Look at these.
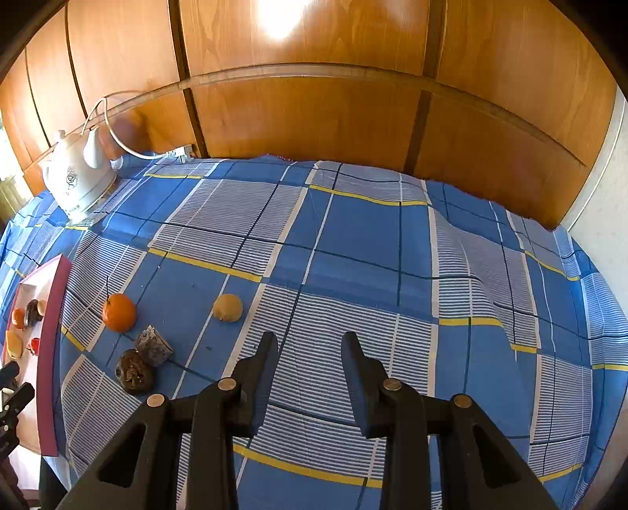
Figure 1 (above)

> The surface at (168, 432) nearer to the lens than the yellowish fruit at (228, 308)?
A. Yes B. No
A
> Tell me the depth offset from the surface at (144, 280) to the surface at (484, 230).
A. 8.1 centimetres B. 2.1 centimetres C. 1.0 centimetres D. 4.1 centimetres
D
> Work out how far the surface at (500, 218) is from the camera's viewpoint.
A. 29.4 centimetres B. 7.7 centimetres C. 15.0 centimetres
A
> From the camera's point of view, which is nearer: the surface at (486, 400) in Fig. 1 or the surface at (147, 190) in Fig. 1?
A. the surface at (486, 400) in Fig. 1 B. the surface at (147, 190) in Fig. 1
A
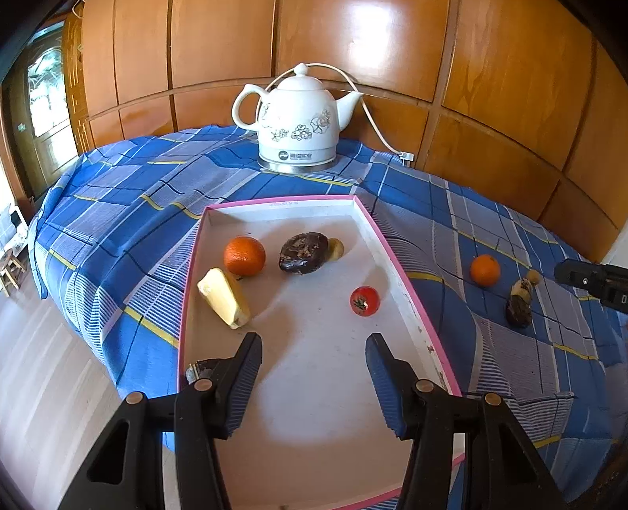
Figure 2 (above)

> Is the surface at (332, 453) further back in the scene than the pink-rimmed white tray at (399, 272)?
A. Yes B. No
B
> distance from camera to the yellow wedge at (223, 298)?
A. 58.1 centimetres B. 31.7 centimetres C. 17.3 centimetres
C
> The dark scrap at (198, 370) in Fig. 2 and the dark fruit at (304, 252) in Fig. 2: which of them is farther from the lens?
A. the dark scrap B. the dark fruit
B
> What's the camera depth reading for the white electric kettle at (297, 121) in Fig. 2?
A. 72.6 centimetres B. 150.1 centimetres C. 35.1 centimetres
C
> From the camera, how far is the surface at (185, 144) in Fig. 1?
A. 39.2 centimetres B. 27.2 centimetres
A
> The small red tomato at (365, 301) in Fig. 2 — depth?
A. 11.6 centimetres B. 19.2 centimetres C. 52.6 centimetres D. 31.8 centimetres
B
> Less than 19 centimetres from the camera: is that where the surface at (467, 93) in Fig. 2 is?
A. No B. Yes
A
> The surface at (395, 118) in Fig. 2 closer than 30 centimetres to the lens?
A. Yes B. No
B
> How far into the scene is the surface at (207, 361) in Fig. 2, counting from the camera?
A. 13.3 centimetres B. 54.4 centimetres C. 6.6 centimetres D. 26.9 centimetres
A
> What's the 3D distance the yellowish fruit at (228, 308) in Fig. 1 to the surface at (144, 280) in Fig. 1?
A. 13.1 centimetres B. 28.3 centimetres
A
